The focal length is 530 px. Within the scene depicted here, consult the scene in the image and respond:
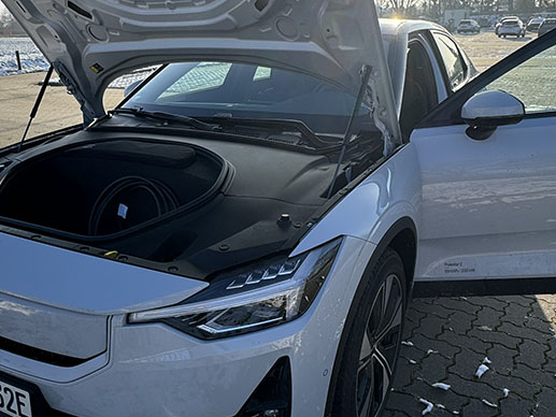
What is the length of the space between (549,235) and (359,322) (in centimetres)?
130

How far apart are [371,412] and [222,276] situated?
1054mm

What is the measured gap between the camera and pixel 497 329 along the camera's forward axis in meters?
3.17

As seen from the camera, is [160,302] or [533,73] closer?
[160,302]

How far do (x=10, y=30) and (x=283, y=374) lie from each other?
8525 centimetres

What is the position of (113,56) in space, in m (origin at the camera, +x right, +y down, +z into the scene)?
(-0.96, -0.90, 2.98)

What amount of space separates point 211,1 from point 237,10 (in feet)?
0.48

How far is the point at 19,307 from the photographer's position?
1.63m

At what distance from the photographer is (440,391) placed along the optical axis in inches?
104

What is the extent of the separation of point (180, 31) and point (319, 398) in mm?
1872

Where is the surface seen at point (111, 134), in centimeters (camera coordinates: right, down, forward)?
(-87, -40, 271)

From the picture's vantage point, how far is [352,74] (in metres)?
2.43

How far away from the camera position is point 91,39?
2923 millimetres

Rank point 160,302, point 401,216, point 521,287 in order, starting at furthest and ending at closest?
point 521,287 > point 401,216 > point 160,302

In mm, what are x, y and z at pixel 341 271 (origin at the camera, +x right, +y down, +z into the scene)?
(210, 202, 1794)

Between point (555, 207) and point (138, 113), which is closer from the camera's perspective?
point (555, 207)

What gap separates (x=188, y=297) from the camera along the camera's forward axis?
1.53 metres

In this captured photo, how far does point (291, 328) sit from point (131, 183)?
1.20 metres

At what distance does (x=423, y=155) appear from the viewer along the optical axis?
2598 mm

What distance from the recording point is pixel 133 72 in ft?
10.8

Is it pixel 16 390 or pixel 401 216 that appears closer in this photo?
pixel 16 390

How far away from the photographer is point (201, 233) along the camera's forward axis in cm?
181

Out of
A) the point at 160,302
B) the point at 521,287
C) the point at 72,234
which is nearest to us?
the point at 160,302
